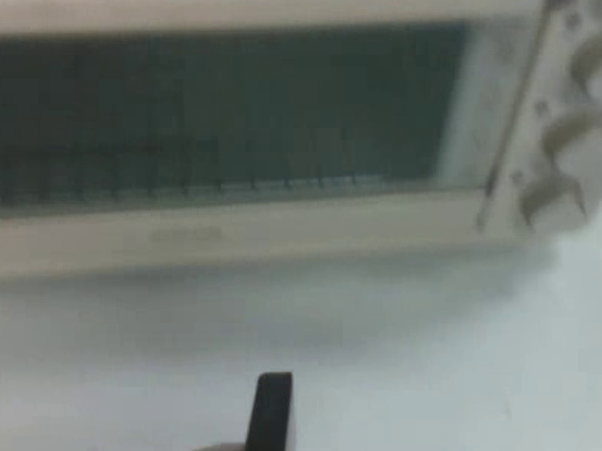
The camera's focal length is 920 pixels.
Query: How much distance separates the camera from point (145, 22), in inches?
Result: 15.2 in
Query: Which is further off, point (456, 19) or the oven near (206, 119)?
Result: the oven near (206, 119)
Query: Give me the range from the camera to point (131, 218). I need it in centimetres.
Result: 57.1 cm
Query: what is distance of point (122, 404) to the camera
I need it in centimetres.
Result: 57.7 cm
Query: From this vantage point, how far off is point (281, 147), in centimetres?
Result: 54.3 cm
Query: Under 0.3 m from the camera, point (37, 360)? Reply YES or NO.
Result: NO
